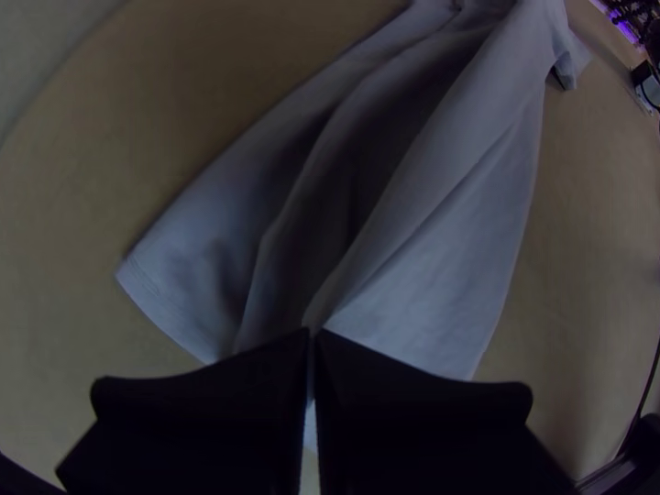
The camera is separated from pixel (511, 155) by 8.1 inches.
Of pixel (84, 25) and pixel (237, 335), the lower depth value goes to pixel (237, 335).
Measured from the camera, pixel (215, 238) is 7.1 inches away.
The scene depth at pixel (235, 207) is 7.2 inches.
The picture puts pixel (148, 355) at a depth of 7.0 inches.
